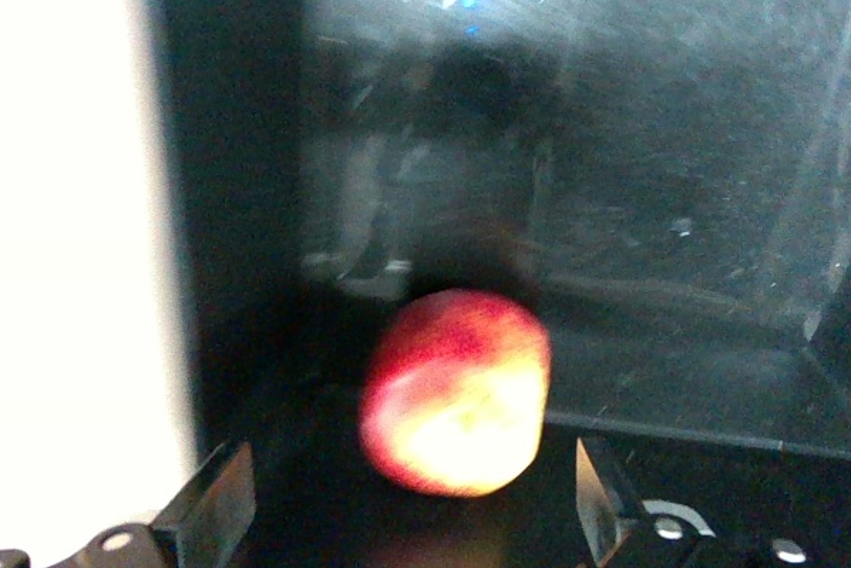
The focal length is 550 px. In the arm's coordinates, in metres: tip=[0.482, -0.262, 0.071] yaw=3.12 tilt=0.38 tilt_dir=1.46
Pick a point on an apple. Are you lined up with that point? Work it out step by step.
Apple: pixel (453, 402)
Where the gripper would land: (427, 369)
Offset right in the picture: about 0.010 m
Offset up in the picture: about -0.010 m
Picture right, in the arm's axes = (cos(yaw), sin(yaw)) = (cos(3.12), sin(3.12)) = (-1.000, 0.022)
Picture up, in the arm's axes = (-sin(yaw), cos(yaw)) = (-0.022, -1.000)
Move = offset right * picture right + offset up * picture up = 0.010 * (-1.000, 0.022) + (-0.010) * (-0.022, -1.000) = (-0.010, 0.010) m
Goal = tip + move = (0.482, -0.262) + (-0.010, 0.010) = (0.472, -0.252) m
Distance to move = sqrt((-0.010)^2 + 0.010^2) = 0.014 m
Lined up (within 0.02 m)? 0.014 < 0.02, so yes
